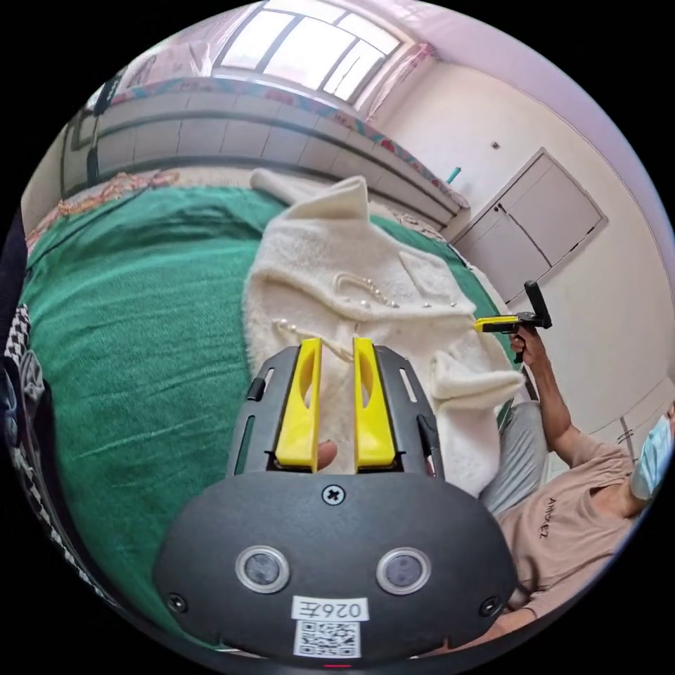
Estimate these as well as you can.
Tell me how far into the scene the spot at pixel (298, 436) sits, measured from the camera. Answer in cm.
6.9 cm
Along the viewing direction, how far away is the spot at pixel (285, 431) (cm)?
7.0 cm
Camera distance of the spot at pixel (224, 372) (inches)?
7.1 in
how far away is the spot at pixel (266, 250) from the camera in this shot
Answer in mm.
242 mm
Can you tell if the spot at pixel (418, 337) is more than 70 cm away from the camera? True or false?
false
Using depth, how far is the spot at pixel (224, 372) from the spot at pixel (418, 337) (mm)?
299 mm
